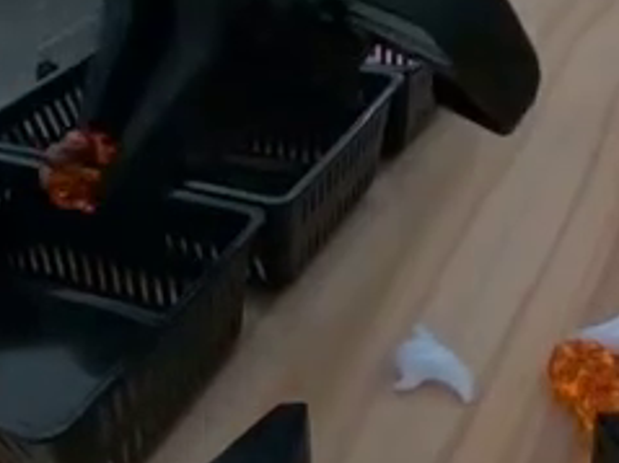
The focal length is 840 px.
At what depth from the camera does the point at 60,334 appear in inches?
13.08

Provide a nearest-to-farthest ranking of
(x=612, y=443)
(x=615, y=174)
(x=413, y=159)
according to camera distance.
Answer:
1. (x=612, y=443)
2. (x=615, y=174)
3. (x=413, y=159)

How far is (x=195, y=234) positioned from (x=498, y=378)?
0.389ft

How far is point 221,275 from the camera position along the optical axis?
272 millimetres

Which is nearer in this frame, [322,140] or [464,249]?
[464,249]

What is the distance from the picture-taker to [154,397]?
260 mm

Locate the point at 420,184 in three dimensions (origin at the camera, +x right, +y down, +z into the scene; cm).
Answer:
(5.2, -2.1, 39.0)

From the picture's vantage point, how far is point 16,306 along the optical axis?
35.0 cm

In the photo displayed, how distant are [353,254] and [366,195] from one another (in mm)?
45

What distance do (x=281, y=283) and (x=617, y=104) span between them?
0.22m

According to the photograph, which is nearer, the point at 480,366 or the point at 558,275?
the point at 480,366

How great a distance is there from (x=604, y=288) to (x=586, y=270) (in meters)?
0.01

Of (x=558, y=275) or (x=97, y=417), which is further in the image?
(x=558, y=275)

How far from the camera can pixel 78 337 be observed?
32.9 centimetres

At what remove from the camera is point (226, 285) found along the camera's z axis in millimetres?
281

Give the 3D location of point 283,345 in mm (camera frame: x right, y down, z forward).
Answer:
(-9, 42, 311)

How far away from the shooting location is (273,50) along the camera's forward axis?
22.5cm

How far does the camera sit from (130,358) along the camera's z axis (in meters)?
0.24

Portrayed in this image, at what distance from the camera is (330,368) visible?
297 millimetres

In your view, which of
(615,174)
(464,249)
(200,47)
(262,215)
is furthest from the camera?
(615,174)

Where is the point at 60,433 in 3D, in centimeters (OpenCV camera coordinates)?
(-6.4, 5.3, 22.5)

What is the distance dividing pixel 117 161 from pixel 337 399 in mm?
110

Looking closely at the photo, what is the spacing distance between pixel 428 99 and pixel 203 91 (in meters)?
0.21
